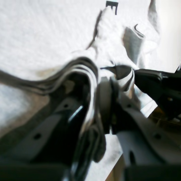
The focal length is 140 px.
The grey shirt at pixel x=18, y=48 lies at roughly 4.5in from the camera.
The camera's distance to the white table at pixel x=177, y=37 comes out to 18.5in.
The 3D distance between the grey shirt at pixel x=18, y=48 and the white table at pixel x=177, y=37 comes to 21.1in.
From the viewpoint of this photo, point x=118, y=61 is 7.4in away.
In this photo, of point x=79, y=24 and point x=27, y=27, the more distant one is point x=79, y=24.
Measured point to point, point x=10, y=98 and point x=118, y=61 are 5.3in apart.
Point x=153, y=110 sits 12.7in from the camera.
